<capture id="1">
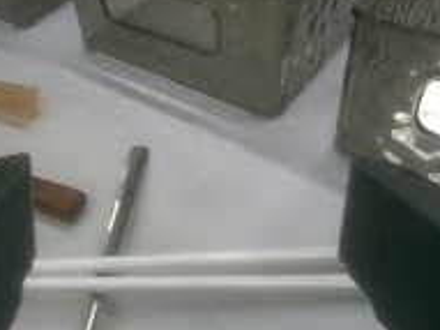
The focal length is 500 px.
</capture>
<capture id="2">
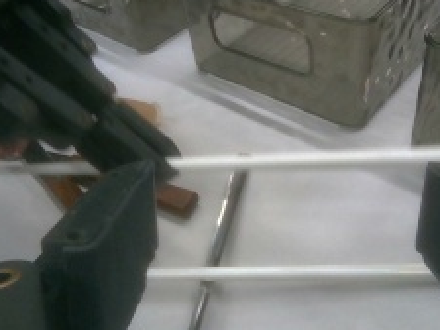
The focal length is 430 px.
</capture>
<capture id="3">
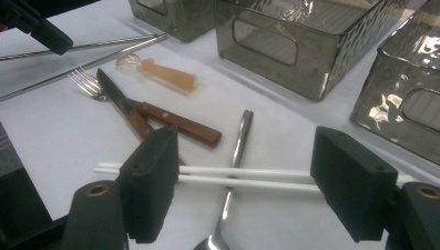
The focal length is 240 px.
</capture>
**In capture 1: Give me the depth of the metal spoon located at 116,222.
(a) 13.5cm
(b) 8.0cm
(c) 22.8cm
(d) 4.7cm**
(c) 22.8cm

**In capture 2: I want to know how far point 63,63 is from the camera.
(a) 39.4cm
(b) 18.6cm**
(b) 18.6cm

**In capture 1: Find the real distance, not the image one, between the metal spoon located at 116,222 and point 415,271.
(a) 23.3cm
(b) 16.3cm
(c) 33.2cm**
(b) 16.3cm

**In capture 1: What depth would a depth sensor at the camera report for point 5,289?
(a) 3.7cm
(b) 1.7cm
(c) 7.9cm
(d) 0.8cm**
(c) 7.9cm

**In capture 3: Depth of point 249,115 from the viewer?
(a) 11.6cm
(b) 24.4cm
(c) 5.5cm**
(b) 24.4cm

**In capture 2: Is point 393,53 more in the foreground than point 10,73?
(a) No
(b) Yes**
(a) No

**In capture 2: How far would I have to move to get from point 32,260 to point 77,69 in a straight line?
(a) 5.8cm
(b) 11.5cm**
(b) 11.5cm

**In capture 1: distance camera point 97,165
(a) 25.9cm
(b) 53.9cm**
(a) 25.9cm

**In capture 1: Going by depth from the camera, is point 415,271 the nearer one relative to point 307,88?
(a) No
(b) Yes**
(b) Yes

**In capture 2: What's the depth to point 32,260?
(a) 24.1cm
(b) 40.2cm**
(a) 24.1cm

